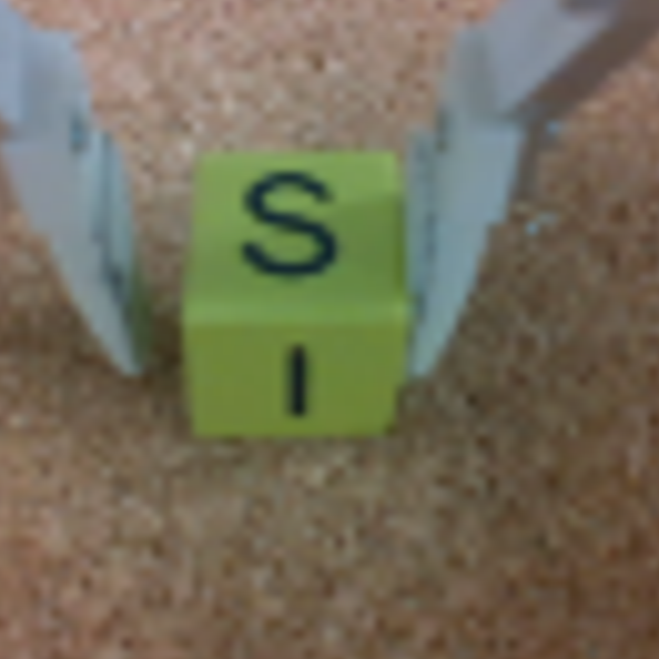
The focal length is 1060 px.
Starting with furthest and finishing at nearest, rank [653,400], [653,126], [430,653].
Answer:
[653,126] > [653,400] > [430,653]

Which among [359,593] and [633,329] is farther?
[633,329]

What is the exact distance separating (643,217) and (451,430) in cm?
6.0

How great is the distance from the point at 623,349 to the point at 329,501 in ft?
0.187

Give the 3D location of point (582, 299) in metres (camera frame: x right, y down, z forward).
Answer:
(0.044, -0.005, 0.187)

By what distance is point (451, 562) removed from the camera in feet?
0.514

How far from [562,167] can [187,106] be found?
7.6 centimetres

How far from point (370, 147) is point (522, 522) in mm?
84

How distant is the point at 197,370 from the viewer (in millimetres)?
161

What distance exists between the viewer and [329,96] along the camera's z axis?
21.9 centimetres

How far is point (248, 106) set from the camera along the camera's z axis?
0.217m

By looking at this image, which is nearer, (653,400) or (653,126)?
(653,400)

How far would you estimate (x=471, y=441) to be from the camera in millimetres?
169

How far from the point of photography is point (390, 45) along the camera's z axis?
23.0 cm

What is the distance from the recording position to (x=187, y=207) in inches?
7.87

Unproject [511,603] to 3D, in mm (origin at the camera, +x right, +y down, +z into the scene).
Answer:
(26, 39, 153)

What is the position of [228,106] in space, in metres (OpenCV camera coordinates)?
(-0.021, -0.046, 0.217)

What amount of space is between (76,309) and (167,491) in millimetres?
40

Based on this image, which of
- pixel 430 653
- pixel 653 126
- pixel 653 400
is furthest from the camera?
pixel 653 126

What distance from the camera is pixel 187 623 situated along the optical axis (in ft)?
0.494

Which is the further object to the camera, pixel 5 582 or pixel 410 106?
pixel 410 106

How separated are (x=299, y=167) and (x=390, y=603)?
6.7 centimetres

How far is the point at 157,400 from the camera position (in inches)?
6.82
